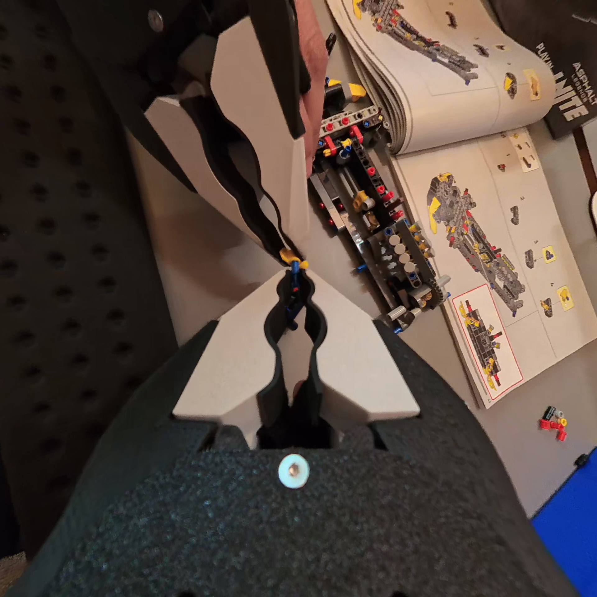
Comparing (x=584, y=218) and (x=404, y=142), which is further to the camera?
(x=584, y=218)

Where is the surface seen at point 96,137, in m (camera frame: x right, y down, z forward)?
(-0.133, -0.106, 0.166)

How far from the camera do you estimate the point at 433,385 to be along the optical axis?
0.071 m

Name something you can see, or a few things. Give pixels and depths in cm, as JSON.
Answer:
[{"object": "long partly built model", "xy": [371, 226], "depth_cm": 22.3}, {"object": "open instruction booklet", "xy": [500, 258], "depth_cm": 26.4}, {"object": "yellow connector", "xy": [287, 255], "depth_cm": 14.9}, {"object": "black set box", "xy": [565, 64], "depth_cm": 27.0}]

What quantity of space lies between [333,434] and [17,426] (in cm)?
19.9

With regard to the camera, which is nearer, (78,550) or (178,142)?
(78,550)

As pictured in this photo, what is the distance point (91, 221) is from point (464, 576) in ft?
0.718

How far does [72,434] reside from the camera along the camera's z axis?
0.484ft

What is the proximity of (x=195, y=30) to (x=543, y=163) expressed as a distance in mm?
388

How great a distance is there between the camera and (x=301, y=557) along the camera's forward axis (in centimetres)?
3.9

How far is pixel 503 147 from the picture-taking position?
27.6 centimetres

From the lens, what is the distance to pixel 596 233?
1.011 feet

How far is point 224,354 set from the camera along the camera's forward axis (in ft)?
0.266

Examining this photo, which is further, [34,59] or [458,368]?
[458,368]

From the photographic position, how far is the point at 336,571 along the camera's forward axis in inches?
1.50

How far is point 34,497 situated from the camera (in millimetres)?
141

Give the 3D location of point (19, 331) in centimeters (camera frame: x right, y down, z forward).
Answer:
(-16.2, 1.9, 14.6)
